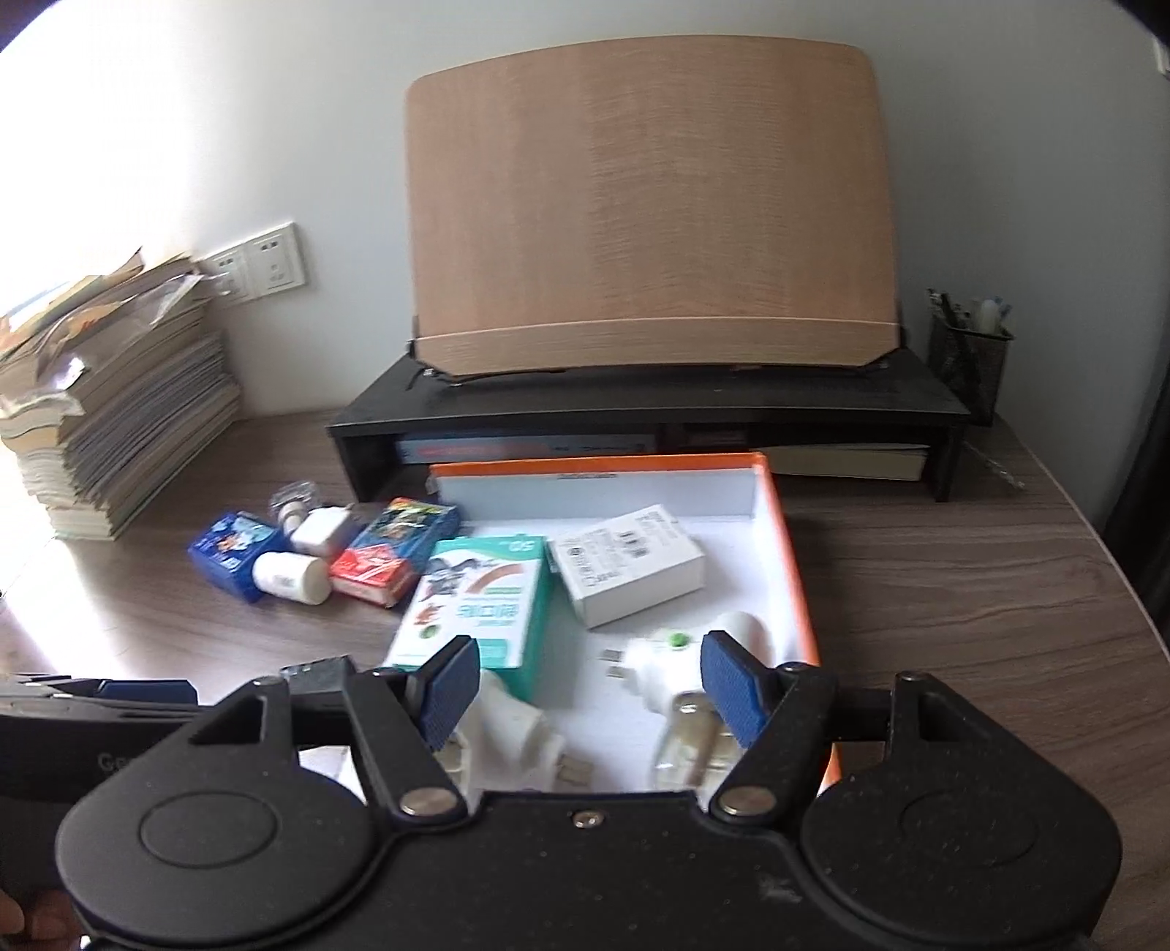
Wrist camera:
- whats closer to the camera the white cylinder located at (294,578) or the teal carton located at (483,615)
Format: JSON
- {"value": "teal carton"}
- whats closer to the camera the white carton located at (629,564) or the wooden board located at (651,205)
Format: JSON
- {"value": "white carton"}
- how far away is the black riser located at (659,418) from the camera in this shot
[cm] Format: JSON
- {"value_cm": 36.0}
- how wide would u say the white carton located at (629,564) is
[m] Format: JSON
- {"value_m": 0.078}
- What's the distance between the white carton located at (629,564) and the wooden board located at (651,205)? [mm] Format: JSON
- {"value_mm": 264}
